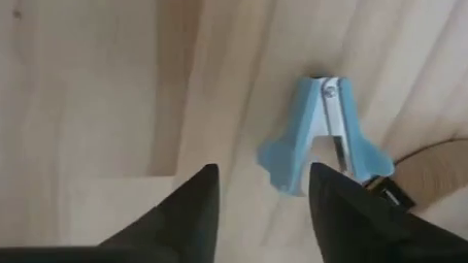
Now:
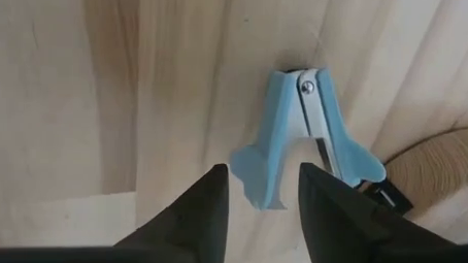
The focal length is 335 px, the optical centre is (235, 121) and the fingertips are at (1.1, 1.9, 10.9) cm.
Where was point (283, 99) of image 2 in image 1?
[311, 100]
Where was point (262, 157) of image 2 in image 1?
[289, 148]
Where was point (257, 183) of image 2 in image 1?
[283, 172]
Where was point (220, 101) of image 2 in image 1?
[254, 99]
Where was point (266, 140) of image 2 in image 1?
[293, 134]
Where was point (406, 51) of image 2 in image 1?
[414, 66]
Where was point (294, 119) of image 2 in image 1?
[317, 118]
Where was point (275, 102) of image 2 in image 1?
[303, 103]
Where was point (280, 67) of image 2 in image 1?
[308, 74]
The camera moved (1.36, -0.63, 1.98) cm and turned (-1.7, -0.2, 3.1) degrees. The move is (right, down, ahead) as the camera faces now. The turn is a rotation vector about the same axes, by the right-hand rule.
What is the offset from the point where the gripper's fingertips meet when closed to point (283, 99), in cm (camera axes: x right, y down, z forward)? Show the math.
Same point in image 1: (311, 100)
Lens distortion: small
Without the rotation = (311, 100) rotated by (1.7, 0.2, -3.1) degrees = (311, 86)
Parallax in x = 311 - 283 = 28 px
Pixels from centre = 311 - 235 = 76 px
Depth = (focal length * move right - pixels from centre * move ahead) / parallax = (335 * 1.36 - 76 * 1.98) / 28 = (455.6 - 150.48) / 28 = 305.12 / 28 = 10.9 cm
Right of the camera = (x - centre x) * depth / focal length = (283 - 235) * 10.9 / 335 = 1.6 cm
Down from the camera = (y - centre y) * depth / focal length = (99 - 121) * 10.9 / 335 = -0.7 cm
From the fingertips = (right, down, depth) - fingertips = (1.6, -0.7, 10.9) - (1.1, 1.9, 10.9) = (0.5, -2.6, 0.0) cm
Would the fingertips close on that exact spot? no
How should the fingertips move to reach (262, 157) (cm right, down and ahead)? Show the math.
Same point in image 1: (289, 148)
Lens distortion: small
Without the rotation = (289, 148) rotated by (1.7, 0.2, -3.1) degrees = (291, 135)
Parallax in x = 291 - 262 = 29 px
Pixels from centre = 291 - 235 = 56 px
Depth = (focal length * move right - pixels from centre * move ahead) / parallax = (335 * 1.36 - 56 * 1.98) / 29 = (455.6 - 110.88) / 29 = 344.72 / 29 = 11.9 cm
Right of the camera = (x - centre x) * depth / focal length = (262 - 235) * 11.9 / 335 = 1.0 cm
Down from the camera = (y - centre y) * depth / focal length = (157 - 121) * 11.9 / 335 = 1.3 cm
From the fingertips = (right, down, depth) - fingertips = (1.0, 1.3, 11.9) - (1.1, 1.9, 10.9) = (-0.1, -0.6, 1.0) cm
Would the fingertips close on that exact spot? maybe
